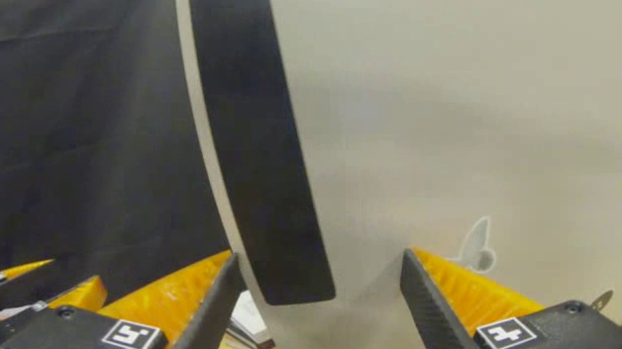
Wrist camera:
What is the distance between the camera and the point at <188, 146>?
81.6 centimeters
Camera distance of the point at <370, 144>?
14.5 centimeters
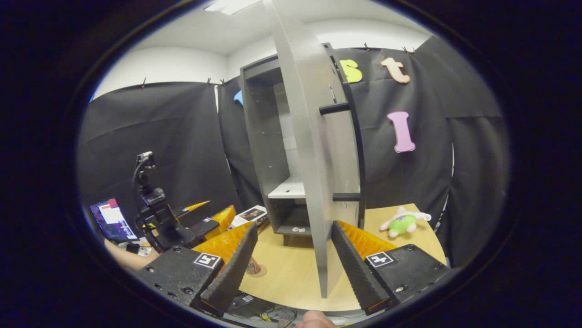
What is the distance between the camera and the point at <377, 118>?
71.1 centimeters
Camera distance of the point at <315, 137>?
10.7 centimeters
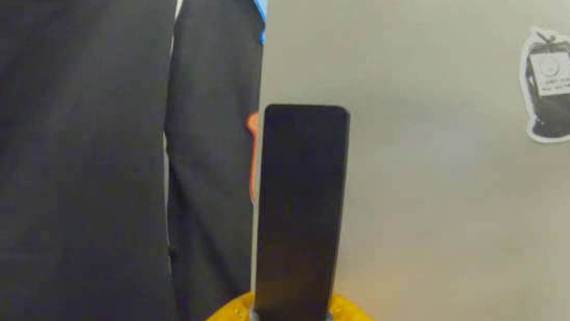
What is the distance between the camera and the point at <455, 238>?
11.6 centimeters
Camera distance of the point at <184, 201>?
94.7 centimeters
